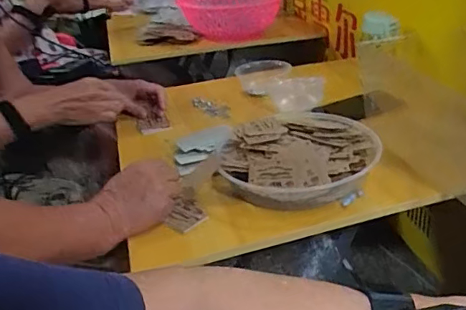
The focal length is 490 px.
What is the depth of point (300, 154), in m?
0.71
